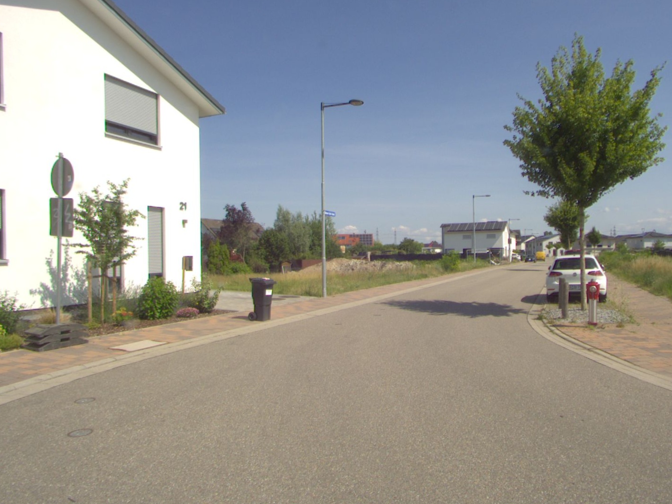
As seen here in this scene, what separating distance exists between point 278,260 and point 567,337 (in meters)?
56.2

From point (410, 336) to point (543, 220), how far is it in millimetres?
33844

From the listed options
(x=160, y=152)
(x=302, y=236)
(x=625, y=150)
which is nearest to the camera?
(x=625, y=150)

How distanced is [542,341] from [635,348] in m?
1.51

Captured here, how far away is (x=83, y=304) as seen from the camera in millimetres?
10872

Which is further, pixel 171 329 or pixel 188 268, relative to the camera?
pixel 188 268

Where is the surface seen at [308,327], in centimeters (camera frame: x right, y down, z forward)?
(-57, 155, 986)

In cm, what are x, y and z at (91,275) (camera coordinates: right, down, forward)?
(-578, 54, 1135)

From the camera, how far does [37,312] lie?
31.8ft

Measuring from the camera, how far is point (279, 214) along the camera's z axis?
79.9m

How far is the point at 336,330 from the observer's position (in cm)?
955

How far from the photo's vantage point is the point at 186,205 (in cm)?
1405

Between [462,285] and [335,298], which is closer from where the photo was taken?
[335,298]

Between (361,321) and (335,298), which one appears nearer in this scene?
(361,321)

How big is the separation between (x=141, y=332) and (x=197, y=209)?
6.05 metres

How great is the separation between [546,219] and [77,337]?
37544 millimetres

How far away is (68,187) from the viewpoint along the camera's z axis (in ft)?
25.1

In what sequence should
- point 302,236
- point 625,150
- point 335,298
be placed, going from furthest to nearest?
point 302,236 > point 335,298 > point 625,150

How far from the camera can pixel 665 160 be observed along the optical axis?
10236 mm

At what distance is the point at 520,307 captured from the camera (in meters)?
13.8

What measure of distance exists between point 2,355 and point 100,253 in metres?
3.11

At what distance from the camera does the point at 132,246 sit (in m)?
12.3

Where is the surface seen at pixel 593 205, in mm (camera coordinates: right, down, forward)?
(6571, -1150, 11458)
